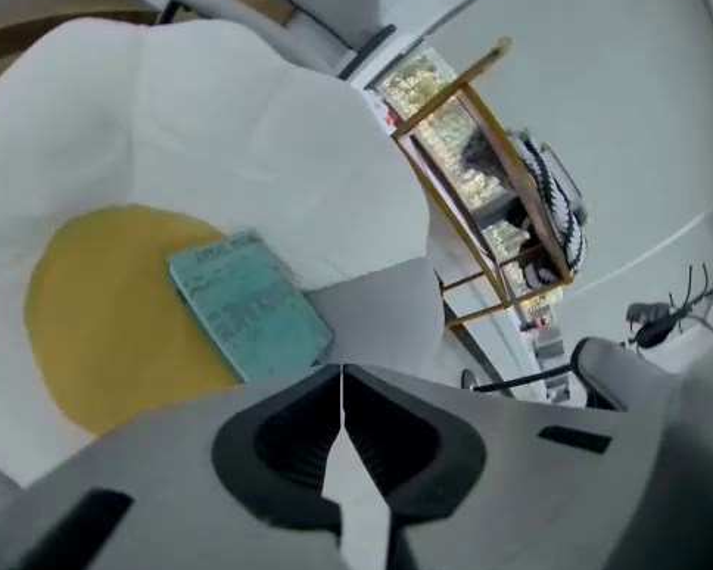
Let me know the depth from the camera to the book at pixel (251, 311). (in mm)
326 millimetres.
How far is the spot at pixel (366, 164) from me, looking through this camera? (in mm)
404 millimetres.
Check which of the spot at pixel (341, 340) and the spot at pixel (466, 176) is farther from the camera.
The spot at pixel (466, 176).
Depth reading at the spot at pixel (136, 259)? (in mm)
232 millimetres.
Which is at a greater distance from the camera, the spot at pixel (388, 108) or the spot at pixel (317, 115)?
The spot at pixel (388, 108).
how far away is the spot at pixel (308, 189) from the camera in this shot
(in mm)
387 millimetres.
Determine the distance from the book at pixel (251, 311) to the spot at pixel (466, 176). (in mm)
1239 millimetres.
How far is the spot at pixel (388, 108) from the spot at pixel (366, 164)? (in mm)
792 millimetres.
